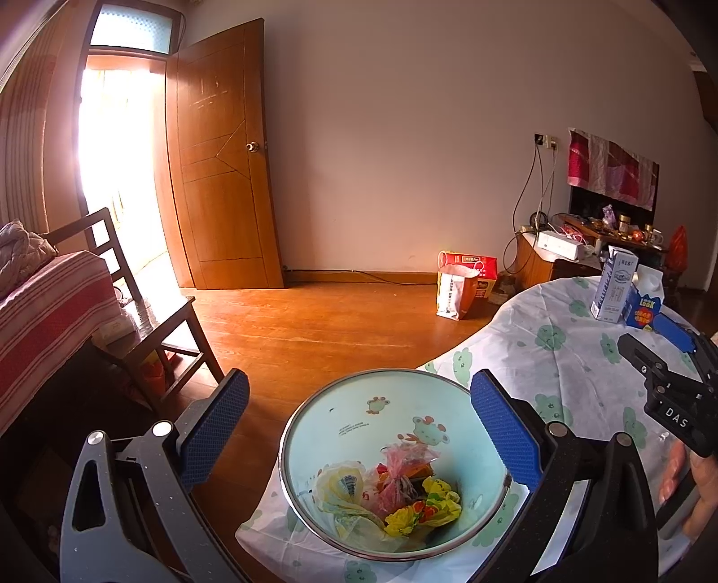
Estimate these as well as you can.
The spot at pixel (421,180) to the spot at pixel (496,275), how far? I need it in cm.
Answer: It's about 70.0 cm.
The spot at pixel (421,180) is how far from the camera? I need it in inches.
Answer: It's about 59.9 in away.
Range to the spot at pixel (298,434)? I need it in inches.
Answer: The depth is 9.8 in.
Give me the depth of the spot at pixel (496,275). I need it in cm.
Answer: Depth: 143.6 cm.
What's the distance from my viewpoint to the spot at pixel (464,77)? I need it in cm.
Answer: Close to 116.4 cm.
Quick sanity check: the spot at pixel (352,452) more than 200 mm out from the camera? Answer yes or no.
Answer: yes
